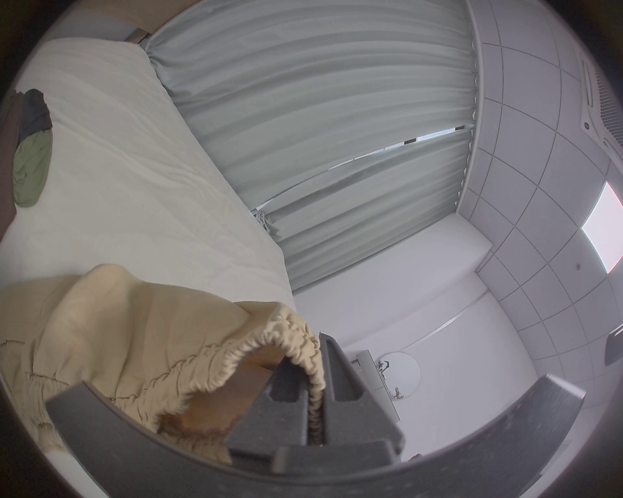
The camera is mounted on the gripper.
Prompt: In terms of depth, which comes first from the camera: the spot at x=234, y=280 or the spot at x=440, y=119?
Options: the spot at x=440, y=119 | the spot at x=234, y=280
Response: the spot at x=234, y=280

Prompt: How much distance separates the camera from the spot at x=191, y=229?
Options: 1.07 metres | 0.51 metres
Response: 0.51 metres

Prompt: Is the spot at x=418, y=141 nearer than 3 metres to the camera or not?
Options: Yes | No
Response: Yes

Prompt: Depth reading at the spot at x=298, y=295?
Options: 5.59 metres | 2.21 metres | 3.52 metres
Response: 2.21 metres

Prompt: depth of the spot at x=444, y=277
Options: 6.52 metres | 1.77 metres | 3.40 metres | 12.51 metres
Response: 1.77 metres

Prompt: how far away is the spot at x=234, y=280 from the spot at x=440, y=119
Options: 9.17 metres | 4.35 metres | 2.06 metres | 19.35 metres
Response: 2.06 metres

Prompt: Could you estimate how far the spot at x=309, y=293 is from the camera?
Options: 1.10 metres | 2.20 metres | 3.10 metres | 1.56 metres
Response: 2.20 metres

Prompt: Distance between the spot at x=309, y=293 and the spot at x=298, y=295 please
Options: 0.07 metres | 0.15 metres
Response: 0.15 metres

